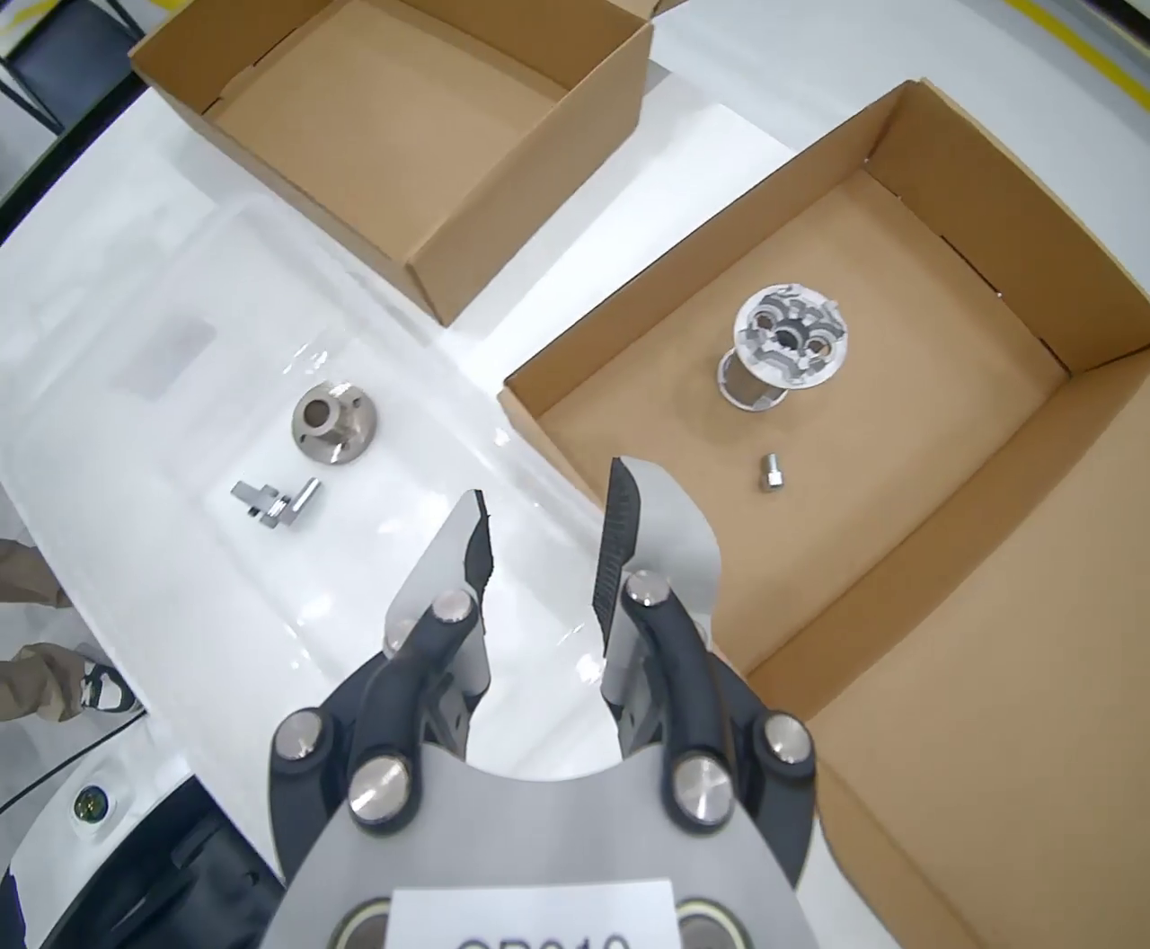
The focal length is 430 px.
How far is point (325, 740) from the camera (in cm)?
6.7
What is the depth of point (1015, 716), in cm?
16.3
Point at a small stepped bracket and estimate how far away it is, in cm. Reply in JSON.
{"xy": [274, 504], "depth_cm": 26.9}
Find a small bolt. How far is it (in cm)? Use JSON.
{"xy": [772, 472], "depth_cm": 26.0}
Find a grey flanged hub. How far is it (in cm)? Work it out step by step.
Position in the image: (334, 421)
Opposite edges: (291, 422), (375, 427)
Span in the image = sqrt((375 - 291)**2 + (427 - 422)**2) = 84 px
Physical span ~ 5.3 cm
Distance = focal length * physical span / span in the image = 430 * 5.3 / 84 = 27.1 cm
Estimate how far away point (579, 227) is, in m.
0.304
